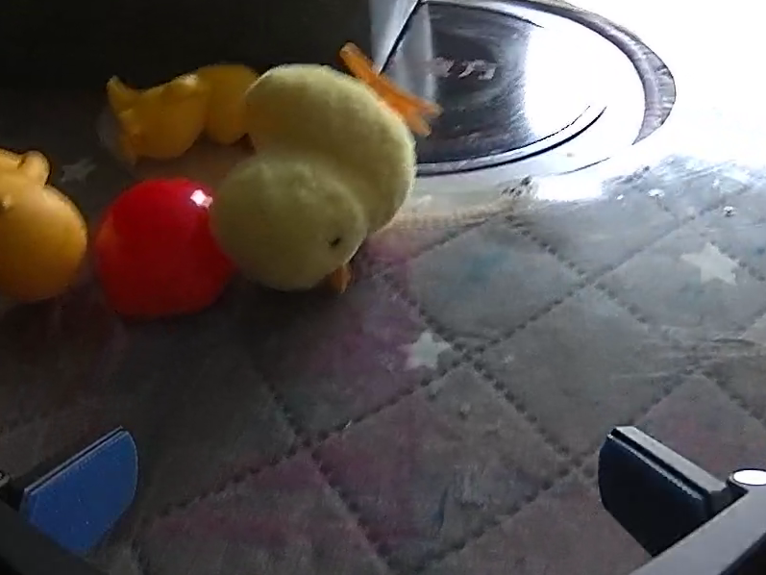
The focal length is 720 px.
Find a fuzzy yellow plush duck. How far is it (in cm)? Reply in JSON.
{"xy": [318, 170], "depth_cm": 22.4}
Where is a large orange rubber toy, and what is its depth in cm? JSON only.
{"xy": [2, 220], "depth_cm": 21.1}
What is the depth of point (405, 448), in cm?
19.4
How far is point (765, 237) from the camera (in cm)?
25.7
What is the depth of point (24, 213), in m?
0.215
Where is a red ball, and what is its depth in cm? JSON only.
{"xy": [161, 247], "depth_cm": 23.5}
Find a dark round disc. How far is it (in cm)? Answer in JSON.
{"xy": [520, 76], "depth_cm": 38.4}
